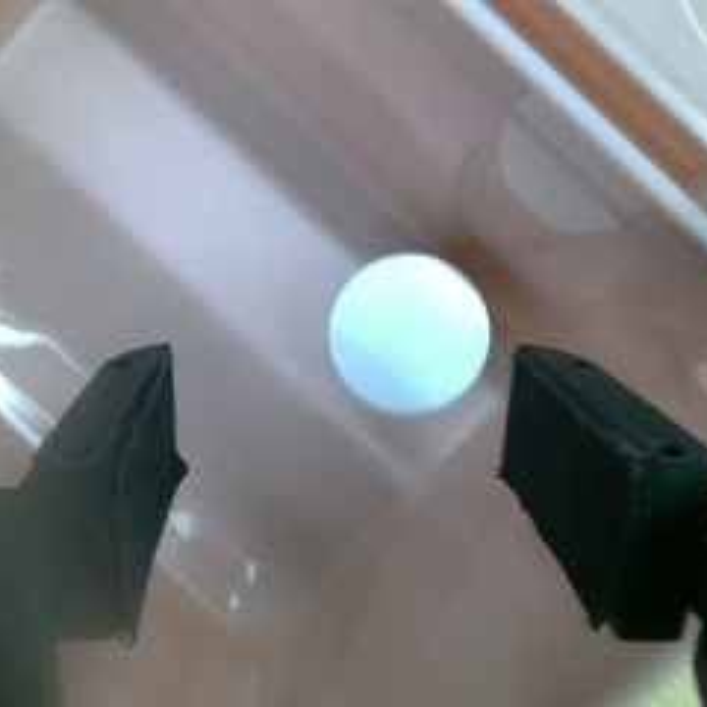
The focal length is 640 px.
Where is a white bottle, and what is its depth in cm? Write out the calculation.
Position in the image: (410, 334)
Edge pixels: (328, 332), (490, 332)
Size in the image = 490 - 328 = 162 px
Actual size ≈ 4.0 cm
Distance from the camera = focal length * actual size / size in the image = 640 * 4.0 / 162 = 15.8 cm
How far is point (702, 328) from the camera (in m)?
0.106
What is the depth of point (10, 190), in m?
0.222
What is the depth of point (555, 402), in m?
0.086
